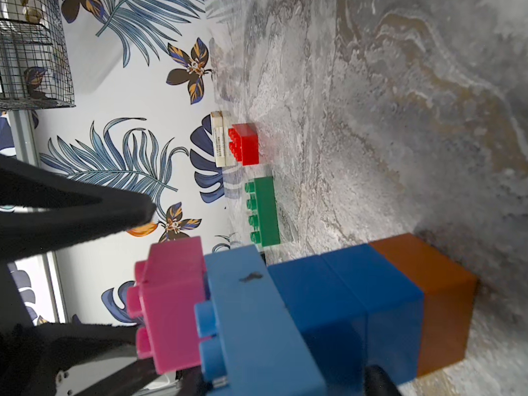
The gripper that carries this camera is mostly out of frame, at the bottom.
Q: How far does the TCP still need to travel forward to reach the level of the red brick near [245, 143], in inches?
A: About 11.2 inches.
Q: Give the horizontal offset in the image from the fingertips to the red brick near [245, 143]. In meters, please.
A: Left 0.053 meters.
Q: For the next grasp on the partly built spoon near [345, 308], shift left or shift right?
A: Right.
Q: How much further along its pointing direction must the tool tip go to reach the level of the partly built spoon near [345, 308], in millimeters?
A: About 6 millimeters.
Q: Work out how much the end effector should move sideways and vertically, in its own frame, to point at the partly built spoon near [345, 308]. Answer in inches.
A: Right 0.5 inches, up 0.9 inches.
